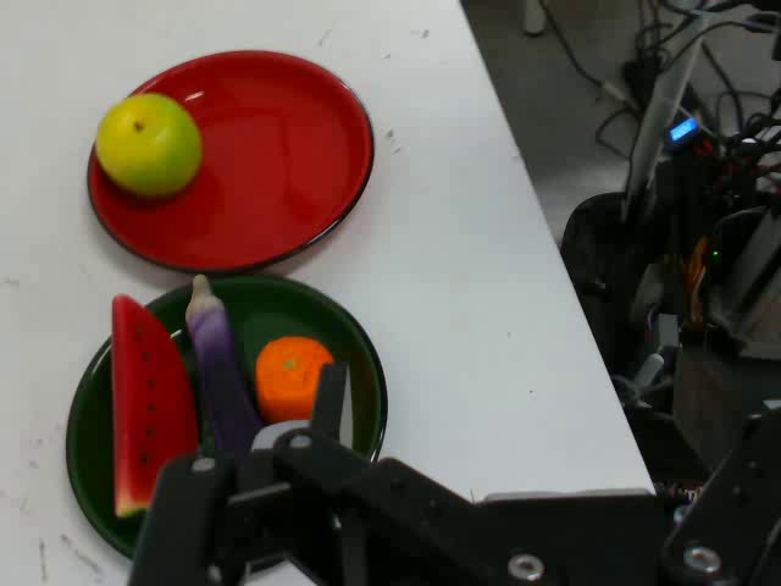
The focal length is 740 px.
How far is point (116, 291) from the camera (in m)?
0.58
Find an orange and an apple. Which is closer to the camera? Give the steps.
Orange: pixel (291, 360), depth ≈ 50.3 cm
Apple: pixel (148, 143), depth ≈ 58.2 cm
Depths: 50.3 < 58.2
Answer: orange
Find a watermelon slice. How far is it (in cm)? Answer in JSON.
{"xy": [148, 403], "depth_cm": 45.9}
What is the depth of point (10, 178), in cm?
64.8
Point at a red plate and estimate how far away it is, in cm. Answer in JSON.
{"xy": [286, 131], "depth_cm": 65.7}
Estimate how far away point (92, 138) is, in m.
0.67
